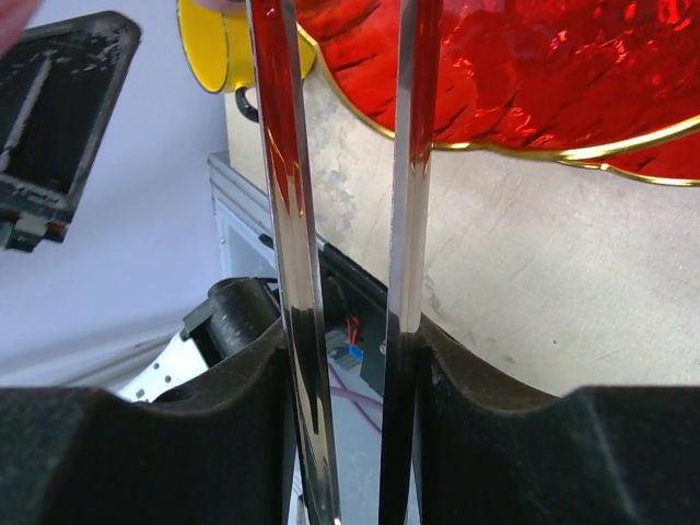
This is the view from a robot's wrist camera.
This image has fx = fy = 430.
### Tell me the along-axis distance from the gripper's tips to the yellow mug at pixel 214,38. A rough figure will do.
31 cm ahead.

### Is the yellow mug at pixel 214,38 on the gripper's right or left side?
Left.

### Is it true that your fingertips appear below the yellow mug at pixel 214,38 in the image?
Yes.

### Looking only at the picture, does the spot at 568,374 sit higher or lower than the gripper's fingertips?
The spot at 568,374 is lower in the picture.

